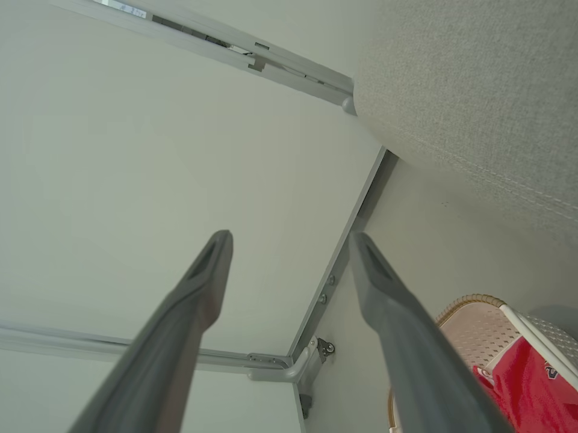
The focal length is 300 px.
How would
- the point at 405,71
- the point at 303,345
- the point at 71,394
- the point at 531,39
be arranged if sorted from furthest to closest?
the point at 303,345 > the point at 71,394 > the point at 405,71 > the point at 531,39

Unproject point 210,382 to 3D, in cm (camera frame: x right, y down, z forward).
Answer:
(-25.7, 54.3, 94.7)

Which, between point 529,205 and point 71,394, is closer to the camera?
point 529,205

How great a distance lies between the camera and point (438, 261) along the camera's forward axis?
675 mm

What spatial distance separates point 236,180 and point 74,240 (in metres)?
0.516

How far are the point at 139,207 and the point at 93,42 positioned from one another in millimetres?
422

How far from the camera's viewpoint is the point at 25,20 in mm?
617

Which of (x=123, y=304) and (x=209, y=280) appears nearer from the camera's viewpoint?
(x=209, y=280)

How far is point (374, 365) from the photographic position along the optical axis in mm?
795

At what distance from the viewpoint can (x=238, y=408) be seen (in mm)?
902

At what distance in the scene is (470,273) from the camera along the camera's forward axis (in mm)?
591

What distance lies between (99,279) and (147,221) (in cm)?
26.3

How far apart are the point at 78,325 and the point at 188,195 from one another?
0.618 m

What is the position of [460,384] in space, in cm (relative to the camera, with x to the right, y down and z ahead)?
(3.5, 3.4, 5.9)

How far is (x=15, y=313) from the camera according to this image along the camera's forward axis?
2.978 feet

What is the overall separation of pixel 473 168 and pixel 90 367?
1.104 metres

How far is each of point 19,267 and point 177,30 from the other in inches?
32.89

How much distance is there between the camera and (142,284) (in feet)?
3.089

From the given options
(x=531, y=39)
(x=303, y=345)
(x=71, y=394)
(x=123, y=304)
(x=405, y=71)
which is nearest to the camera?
(x=531, y=39)

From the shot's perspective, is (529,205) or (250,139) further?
(250,139)

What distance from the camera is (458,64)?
24.7 cm

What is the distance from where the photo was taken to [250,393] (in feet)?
3.154

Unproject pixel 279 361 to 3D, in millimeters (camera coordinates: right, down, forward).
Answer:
(-37, 572, 1157)
